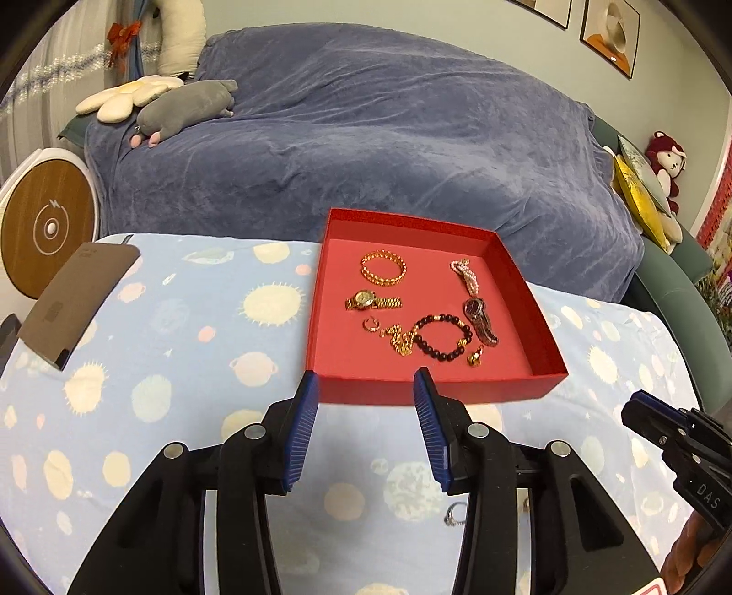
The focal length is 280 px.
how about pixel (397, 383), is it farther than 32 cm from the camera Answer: No.
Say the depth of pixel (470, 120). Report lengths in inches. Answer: About 34.8 in.
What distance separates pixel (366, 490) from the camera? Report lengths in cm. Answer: About 18.0 cm.
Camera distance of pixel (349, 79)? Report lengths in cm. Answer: About 82.0 cm.
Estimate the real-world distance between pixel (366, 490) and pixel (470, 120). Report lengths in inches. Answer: About 47.0 in.
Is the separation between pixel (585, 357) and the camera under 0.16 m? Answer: No.
